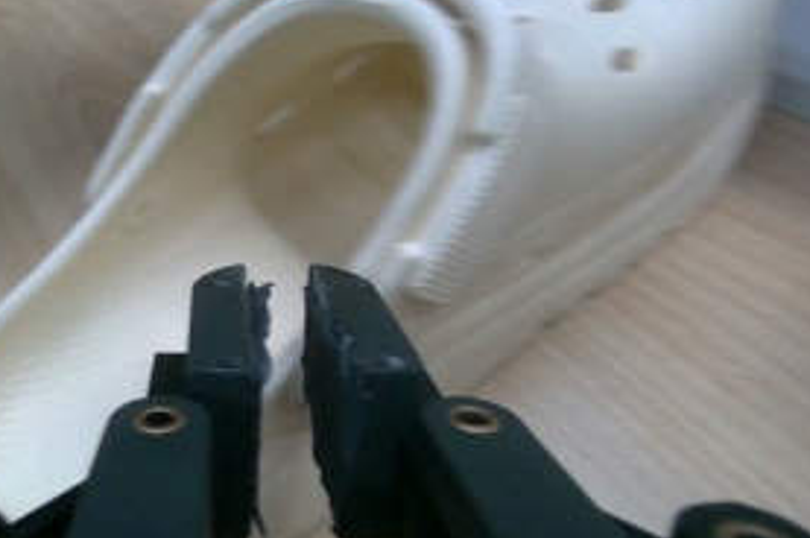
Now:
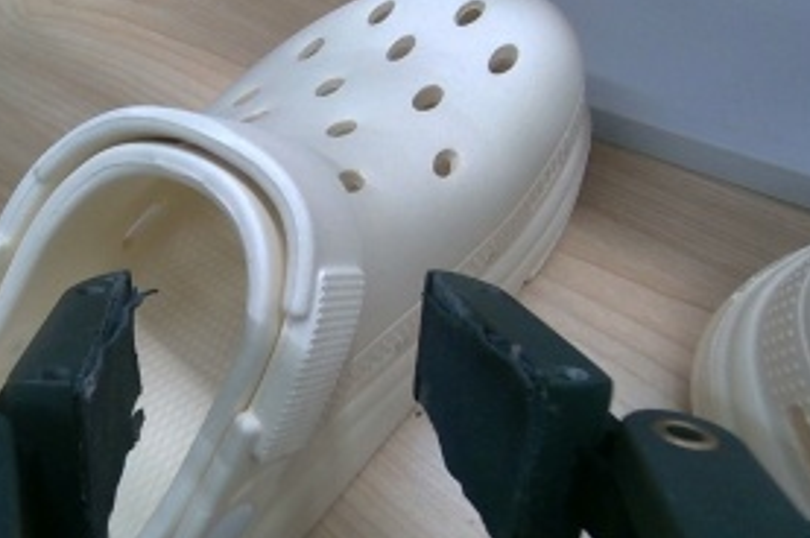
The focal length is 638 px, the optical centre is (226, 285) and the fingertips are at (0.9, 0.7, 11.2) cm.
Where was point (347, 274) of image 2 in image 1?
[535, 119]
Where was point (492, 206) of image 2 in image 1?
[661, 122]
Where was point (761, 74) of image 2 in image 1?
out of view
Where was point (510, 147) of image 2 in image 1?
[693, 63]
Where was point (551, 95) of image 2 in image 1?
[741, 17]
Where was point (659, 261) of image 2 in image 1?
out of view
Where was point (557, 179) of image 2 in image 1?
[720, 128]
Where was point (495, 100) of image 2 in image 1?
[689, 9]
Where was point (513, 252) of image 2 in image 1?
[662, 195]
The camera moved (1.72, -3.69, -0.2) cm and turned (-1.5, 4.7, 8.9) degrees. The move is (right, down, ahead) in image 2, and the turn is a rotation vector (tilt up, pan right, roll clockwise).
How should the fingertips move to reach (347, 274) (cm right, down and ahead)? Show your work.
Match in image 1: (535, 119)
Lens distortion: small
Without the rotation = (535, 119) rotated by (1.5, -4.7, -8.9) degrees = (446, 66)
Disparity in y = 66 - 274 = -208 px
Pixels from centre = 66 - 285 = -219 px
Depth = (focal length * move down - pixels from centre * move ahead) / disparity = (638 * (-3.69) - (-219) * (-0.2)) / (-208) = (-2354.22 - 43.8) / (-208) = -2398.02 / (-208) = 11.5 cm
Right of the camera = (x - centre x) * depth / focal length = (347 - 226) * 11.5 / 638 = 2.2 cm
Down from the camera = (y - centre y) * depth / focal length = (274 - 285) * 11.5 / 638 = -0.2 cm
From the fingertips = (right, down, depth) - fingertips = (2.2, -0.2, 11.5) - (0.9, 0.7, 11.2) = (1.3, -0.9, 0.3) cm
Between the fingers? maybe
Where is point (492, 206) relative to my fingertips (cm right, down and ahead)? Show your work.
Match in image 1: (661, 122)
Lens distortion: small
Without the rotation = (661, 122) rotated by (1.5, -4.7, -8.9) degrees = (562, 54)
Disparity in y = 54 - 206 = -152 px
Pixels from centre = 54 - 285 = -231 px
Depth = (focal length * move down - pixels from centre * move ahead) / disparity = (638 * (-3.69) - (-231) * (-0.2)) / (-152) = (-2354.22 - 46.2) / (-152) = -2400.42 / (-152) = 15.8 cm
Right of the camera = (x - centre x) * depth / focal length = (492 - 226) * 15.8 / 638 = 6.6 cm
Down from the camera = (y - centre y) * depth / focal length = (206 - 285) * 15.8 / 638 = -2.0 cm
From the fingertips = (right, down, depth) - fingertips = (6.6, -2.0, 15.8) - (0.9, 0.7, 11.2) = (5.7, -2.7, 4.6) cm
Between the fingers? no
